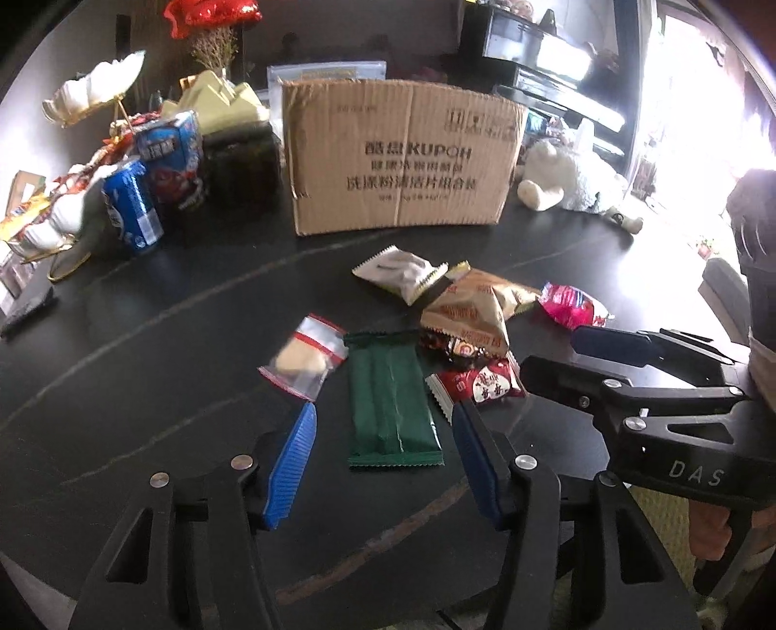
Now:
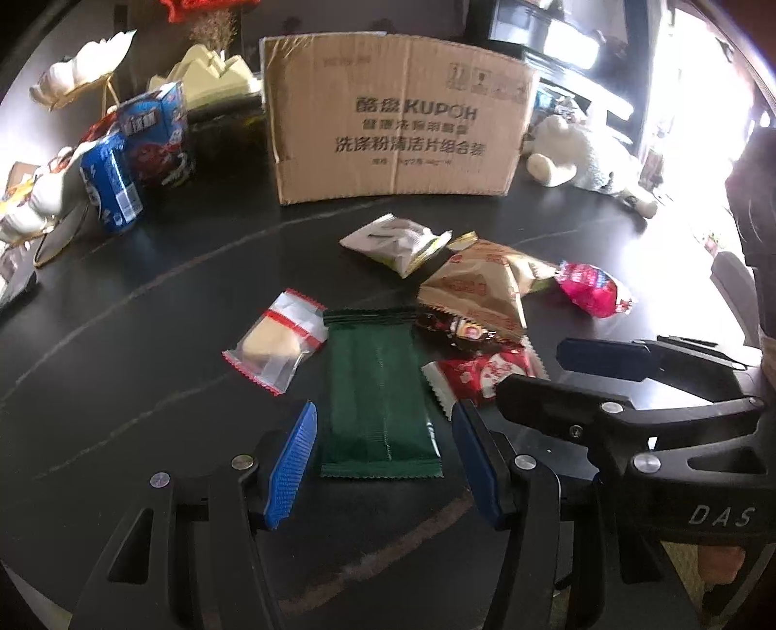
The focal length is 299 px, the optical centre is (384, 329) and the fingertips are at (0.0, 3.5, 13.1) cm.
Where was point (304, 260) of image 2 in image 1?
[322, 288]
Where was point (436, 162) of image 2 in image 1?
[434, 197]
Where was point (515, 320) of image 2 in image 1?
[501, 338]
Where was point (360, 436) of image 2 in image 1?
[377, 433]
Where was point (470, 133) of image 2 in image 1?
[464, 170]
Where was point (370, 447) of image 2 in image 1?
[386, 442]
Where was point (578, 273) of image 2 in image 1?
[559, 295]
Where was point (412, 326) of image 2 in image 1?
[416, 345]
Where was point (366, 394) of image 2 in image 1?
[381, 400]
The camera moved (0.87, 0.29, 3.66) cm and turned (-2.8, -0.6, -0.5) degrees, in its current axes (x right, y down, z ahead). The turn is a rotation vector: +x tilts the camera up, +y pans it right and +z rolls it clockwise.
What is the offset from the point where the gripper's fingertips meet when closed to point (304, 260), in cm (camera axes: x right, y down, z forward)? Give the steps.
In image 1: (322, 288)
Lens distortion: too large to triangulate
Depth: about 20.2 cm
Right of the camera: about -5.7 cm
Down from the camera: about -4.9 cm
Offset = (right, down, depth) - fingertips = (-5.7, -4.9, 20.2) - (0.0, 3.5, 13.1) = (-5.7, -8.4, 7.1) cm
If I closed now, would that point be between the fingertips? no
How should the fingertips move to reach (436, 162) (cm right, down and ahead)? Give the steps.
In image 1: (434, 197)
Lens distortion: too large to triangulate
Depth: about 23.3 cm
Right of the camera: about 4.6 cm
Down from the camera: about -14.9 cm
Offset = (right, down, depth) - fingertips = (4.6, -14.9, 23.3) - (0.0, 3.5, 13.1) = (4.6, -18.4, 10.2) cm
If I closed now, would that point be between the fingertips? no
